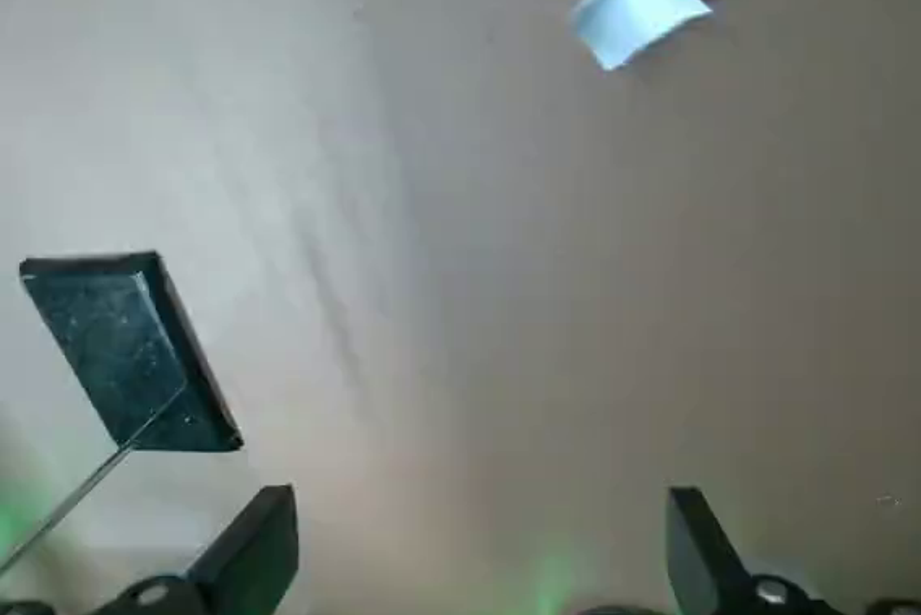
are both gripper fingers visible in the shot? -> Yes, both fingers are visible along the bottom edge.
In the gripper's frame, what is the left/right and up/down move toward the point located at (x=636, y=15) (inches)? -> For a straight-on approach to the point located at (x=636, y=15), shift the end effector 2.9 in to the right and 6.9 in up.
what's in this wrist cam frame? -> A dark, flat rectangular object with a thin rod or wire across its lower corner sits on a plain greyish surface, with a pale blue-white piece at the top edge and two dark gripper fingers at the bottom.
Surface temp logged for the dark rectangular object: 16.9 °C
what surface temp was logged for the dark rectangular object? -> It was logged at 16.9 °C.
